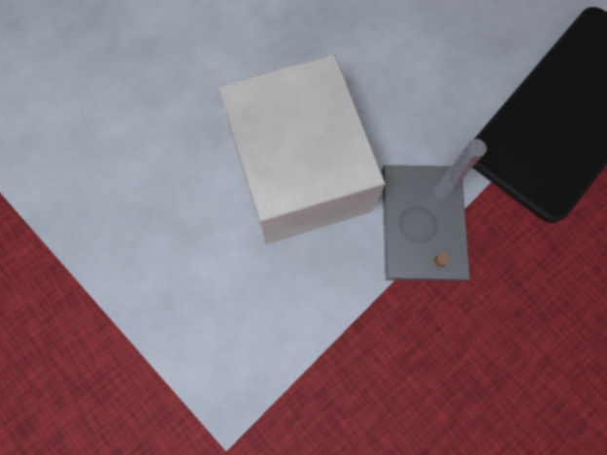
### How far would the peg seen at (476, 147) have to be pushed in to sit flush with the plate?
2.3 inches

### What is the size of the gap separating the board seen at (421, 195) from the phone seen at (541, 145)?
0.3 inches

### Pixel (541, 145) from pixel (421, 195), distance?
3.2 inches

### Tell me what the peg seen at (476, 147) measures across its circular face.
0.4 inches

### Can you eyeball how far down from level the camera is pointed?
74 deg

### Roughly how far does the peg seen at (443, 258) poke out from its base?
0.3 inches

